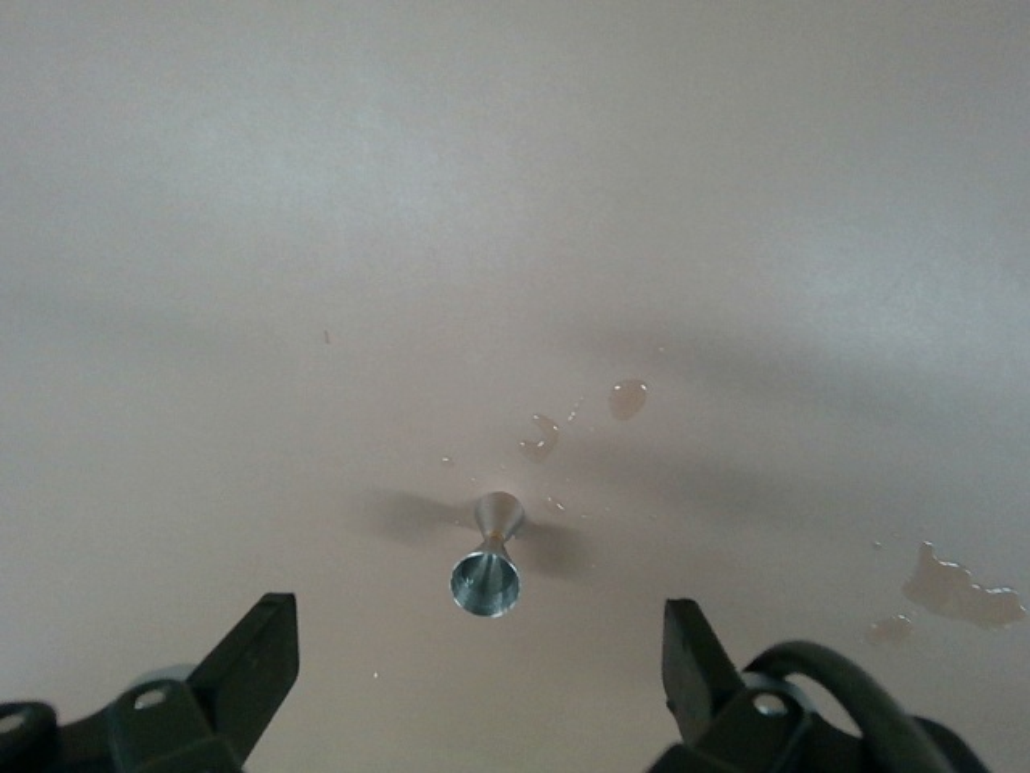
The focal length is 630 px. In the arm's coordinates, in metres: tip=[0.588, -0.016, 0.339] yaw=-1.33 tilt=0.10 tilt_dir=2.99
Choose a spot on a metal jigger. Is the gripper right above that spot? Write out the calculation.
Metal jigger: at (485, 578)
Spot straight below the gripper: (522, 395)
Offset right in the picture ≈ -0.025 m
Offset up in the picture ≈ -0.112 m
Picture right, in the arm's axes = (cos(yaw), sin(yaw)) = (cos(-1.33), sin(-1.33)) = (0.238, -0.971)
Picture up, in the arm's axes = (-sin(yaw), cos(yaw)) = (0.971, 0.238)
Move = offset right · picture right + offset up · picture up = -0.025 · (0.238, -0.971) + (-0.112) · (0.971, 0.238) = (-0.115, -0.002) m
New position = tip + move = (0.588, -0.016) + (-0.115, -0.002) = (0.473, -0.018) m
Distance to move = √((-0.115)² + (-0.002)²) = 0.115 m
Lined up (within 0.02 m)? 0.115 ≥ 0.02, so no
